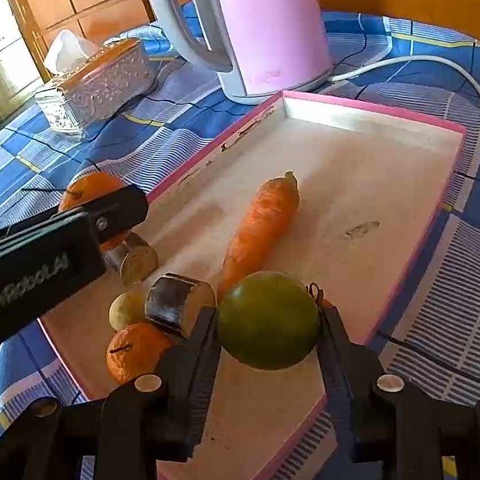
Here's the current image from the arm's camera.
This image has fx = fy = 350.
the green fruit @ (267,317) width (real) ... 3.2 cm.
the pink kettle compared to the carrot, nearer ... The carrot.
the pink-rimmed tray or the green fruit @ (267,317) farther away ... The pink-rimmed tray.
